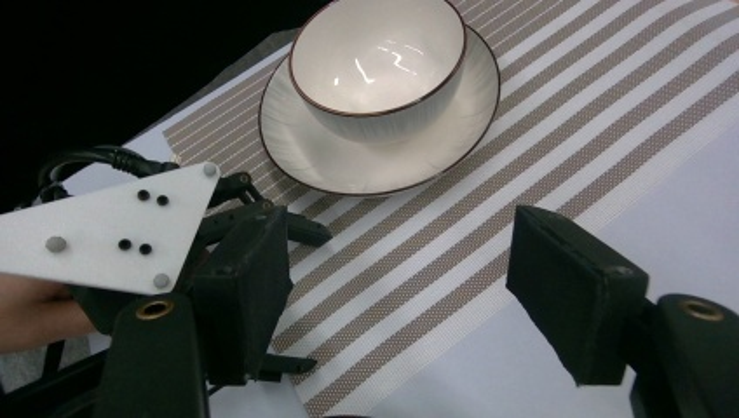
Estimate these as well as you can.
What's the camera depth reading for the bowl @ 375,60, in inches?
10.9 inches
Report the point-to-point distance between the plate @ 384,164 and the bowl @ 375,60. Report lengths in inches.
3.0 inches
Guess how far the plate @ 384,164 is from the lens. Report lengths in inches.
11.1 inches
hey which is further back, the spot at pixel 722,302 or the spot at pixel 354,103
the spot at pixel 354,103
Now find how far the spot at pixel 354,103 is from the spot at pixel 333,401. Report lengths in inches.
7.7 inches
